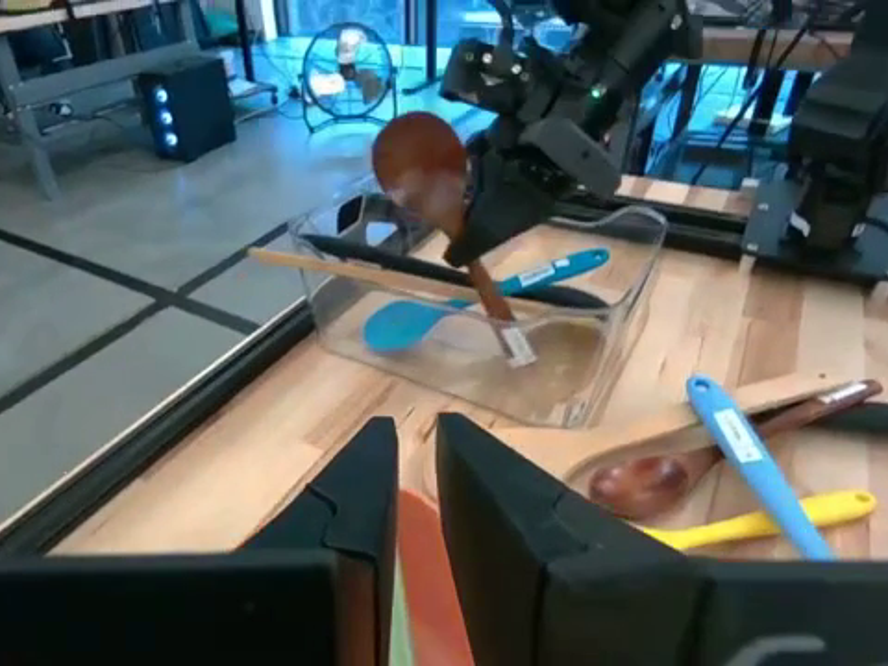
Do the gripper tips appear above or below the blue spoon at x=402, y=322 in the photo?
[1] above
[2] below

2

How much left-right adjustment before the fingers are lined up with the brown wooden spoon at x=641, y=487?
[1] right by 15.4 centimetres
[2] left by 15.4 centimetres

1

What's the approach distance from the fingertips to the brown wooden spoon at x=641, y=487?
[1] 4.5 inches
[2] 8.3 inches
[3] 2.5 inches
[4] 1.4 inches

2

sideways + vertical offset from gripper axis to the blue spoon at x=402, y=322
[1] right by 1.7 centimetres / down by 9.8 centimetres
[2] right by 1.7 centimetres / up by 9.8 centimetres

1

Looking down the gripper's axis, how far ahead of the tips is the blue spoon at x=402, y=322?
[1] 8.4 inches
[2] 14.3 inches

2

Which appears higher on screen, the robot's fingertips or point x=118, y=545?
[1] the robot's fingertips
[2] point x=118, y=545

1

